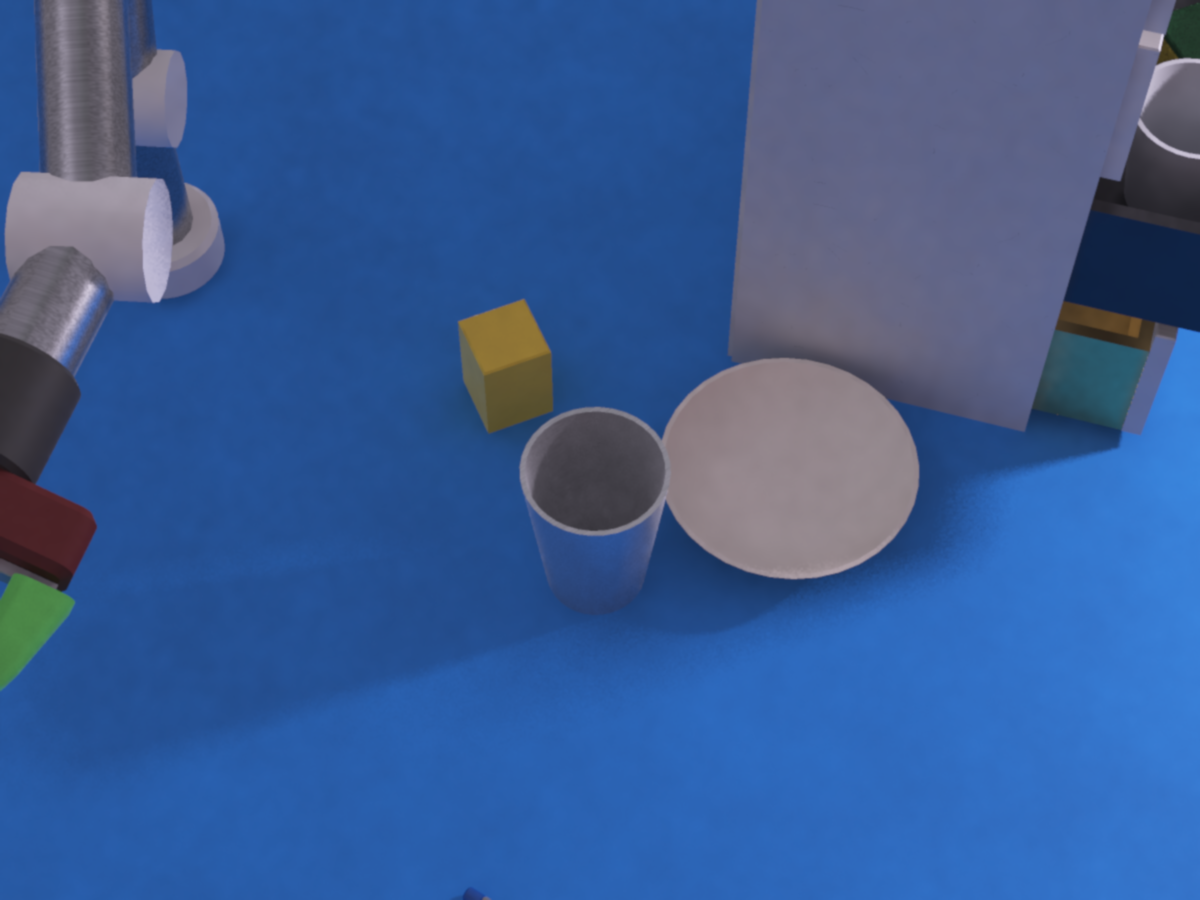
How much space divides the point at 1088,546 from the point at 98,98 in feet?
2.128

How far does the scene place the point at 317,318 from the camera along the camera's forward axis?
4.688 feet

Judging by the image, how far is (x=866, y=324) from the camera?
1338 millimetres

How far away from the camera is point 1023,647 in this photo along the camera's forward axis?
4.271 feet

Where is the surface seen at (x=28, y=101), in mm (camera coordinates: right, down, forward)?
(-392, -239, 1527)

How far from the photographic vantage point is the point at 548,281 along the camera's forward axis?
144.4cm

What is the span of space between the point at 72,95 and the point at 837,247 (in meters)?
0.462

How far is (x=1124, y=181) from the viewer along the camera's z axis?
4.364 feet

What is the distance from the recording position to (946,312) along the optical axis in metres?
1.306

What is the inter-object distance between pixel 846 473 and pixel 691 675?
0.547 feet

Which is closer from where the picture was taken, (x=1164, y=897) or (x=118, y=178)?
(x=118, y=178)

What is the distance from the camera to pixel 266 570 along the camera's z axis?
133.0 centimetres

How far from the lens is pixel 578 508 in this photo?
132.0cm

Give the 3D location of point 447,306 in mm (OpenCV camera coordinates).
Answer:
(-98, -92, 1434)

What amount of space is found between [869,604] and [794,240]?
0.220 m

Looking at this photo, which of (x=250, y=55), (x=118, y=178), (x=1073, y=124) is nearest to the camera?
(x=118, y=178)

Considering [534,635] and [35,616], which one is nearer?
[35,616]

